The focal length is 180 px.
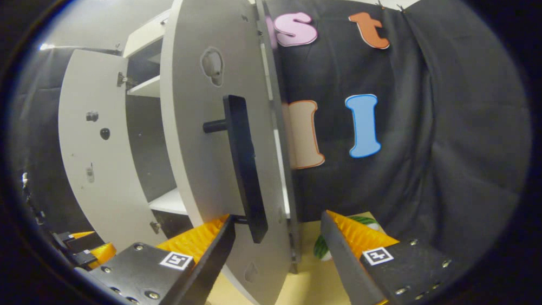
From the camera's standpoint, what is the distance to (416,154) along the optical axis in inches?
23.42

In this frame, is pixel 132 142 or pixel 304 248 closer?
pixel 132 142

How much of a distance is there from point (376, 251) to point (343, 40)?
808 mm

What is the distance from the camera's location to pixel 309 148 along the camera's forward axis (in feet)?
2.281

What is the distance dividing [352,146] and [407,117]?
313 millimetres

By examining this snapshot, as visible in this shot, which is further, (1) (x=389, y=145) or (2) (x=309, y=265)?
(1) (x=389, y=145)

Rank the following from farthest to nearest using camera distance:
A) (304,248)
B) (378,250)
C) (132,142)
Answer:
(304,248) → (132,142) → (378,250)

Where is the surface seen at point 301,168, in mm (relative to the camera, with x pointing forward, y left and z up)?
(723, -131, -77)

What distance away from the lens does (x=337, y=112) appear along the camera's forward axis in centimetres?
63.6

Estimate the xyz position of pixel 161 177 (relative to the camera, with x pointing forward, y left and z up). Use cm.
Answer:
(56.9, 42.8, -11.8)

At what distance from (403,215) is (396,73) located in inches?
32.83

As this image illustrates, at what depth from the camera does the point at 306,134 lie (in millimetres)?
683

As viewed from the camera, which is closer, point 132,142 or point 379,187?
point 132,142

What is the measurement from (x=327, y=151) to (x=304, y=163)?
0.113 meters

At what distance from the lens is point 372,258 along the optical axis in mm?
63

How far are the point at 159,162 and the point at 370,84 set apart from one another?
3.025 ft

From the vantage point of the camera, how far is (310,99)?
64.4 cm

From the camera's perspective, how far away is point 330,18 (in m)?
0.513

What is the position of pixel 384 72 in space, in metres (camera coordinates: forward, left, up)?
(0.548, -0.488, 0.381)

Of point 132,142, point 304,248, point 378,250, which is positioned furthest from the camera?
point 304,248

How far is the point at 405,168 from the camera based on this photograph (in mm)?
628

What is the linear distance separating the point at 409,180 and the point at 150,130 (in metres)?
1.166

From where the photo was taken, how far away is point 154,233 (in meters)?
0.457
